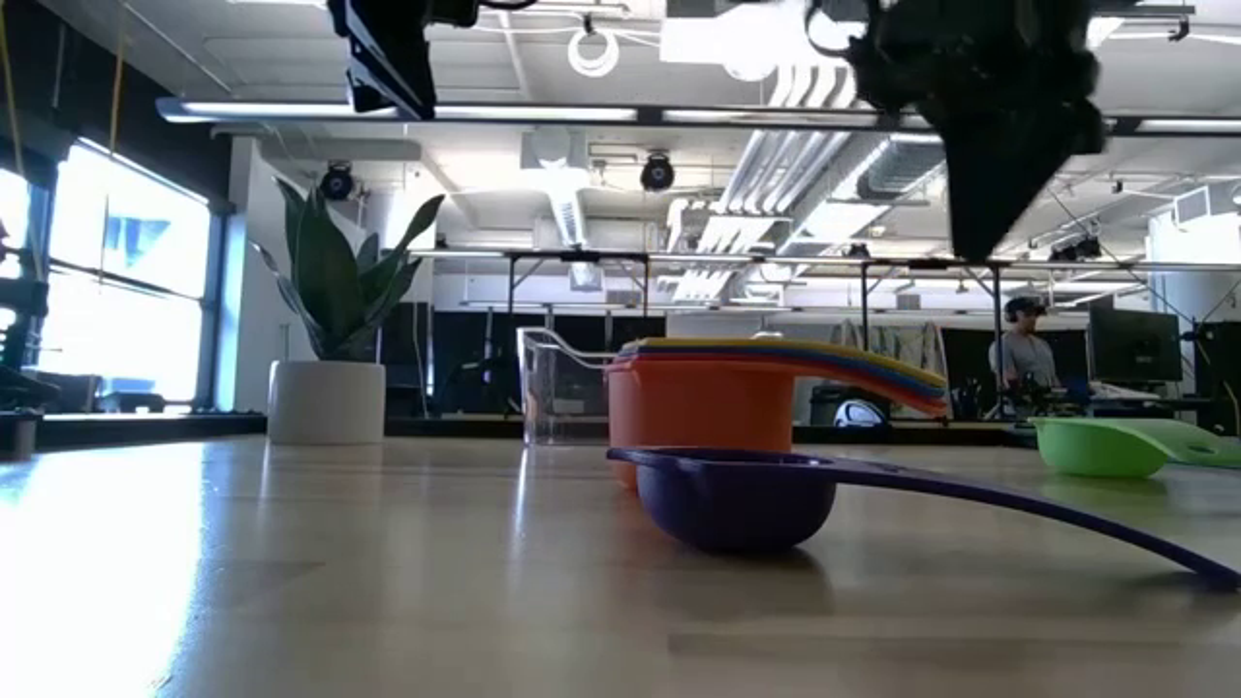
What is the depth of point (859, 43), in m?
0.335
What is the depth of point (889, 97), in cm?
37.3
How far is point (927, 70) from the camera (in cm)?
34.7
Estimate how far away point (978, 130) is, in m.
0.312
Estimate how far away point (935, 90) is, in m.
0.367
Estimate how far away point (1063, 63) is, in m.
0.300
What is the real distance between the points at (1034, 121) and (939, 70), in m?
0.080
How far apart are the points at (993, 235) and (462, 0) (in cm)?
41.1
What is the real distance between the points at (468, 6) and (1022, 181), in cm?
40.9
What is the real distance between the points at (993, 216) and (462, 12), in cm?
41.2
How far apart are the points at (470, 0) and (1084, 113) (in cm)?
42.1
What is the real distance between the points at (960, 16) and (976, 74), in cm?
5.0
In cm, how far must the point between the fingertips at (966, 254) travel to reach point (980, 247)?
0.9
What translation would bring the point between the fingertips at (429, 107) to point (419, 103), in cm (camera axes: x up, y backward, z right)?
0.4, -0.4, -0.8
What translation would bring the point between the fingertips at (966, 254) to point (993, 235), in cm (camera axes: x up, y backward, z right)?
1.0, 0.3, 1.3
